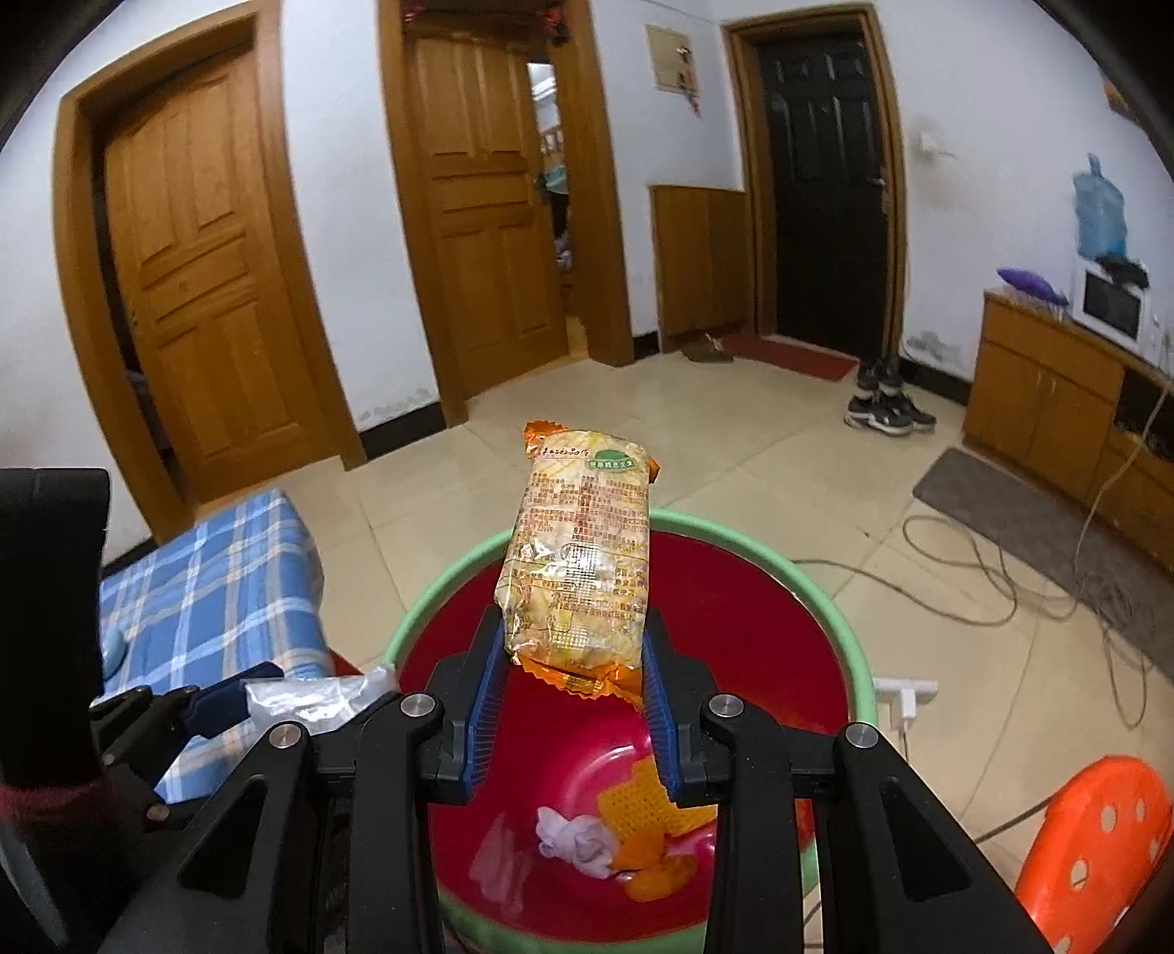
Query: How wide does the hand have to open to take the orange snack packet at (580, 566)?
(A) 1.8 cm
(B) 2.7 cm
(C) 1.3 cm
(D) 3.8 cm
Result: (D)
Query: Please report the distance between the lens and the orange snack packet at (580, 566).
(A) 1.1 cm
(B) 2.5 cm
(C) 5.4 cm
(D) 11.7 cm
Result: (D)
